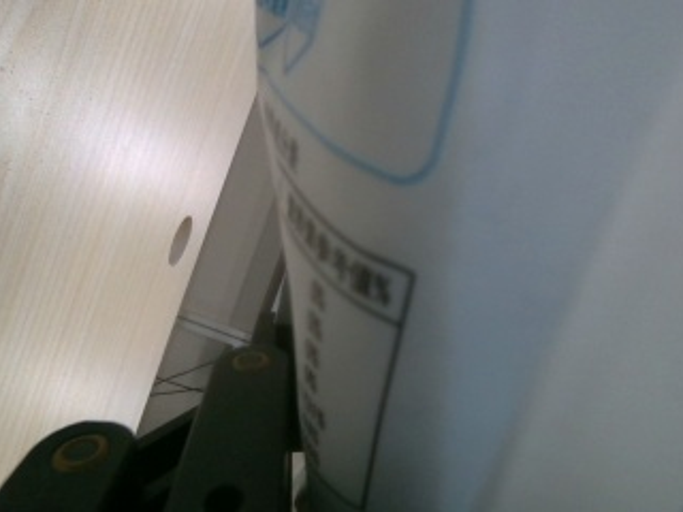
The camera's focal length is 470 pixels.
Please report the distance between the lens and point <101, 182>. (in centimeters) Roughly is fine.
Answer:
around 27 centimeters
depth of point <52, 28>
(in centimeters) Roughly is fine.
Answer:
around 18 centimeters
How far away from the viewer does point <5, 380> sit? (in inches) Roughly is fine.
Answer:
around 10 inches
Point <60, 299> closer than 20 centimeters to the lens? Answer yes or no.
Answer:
no
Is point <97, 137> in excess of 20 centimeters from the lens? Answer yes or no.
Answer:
yes
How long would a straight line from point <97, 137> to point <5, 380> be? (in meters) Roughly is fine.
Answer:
around 0.14 meters
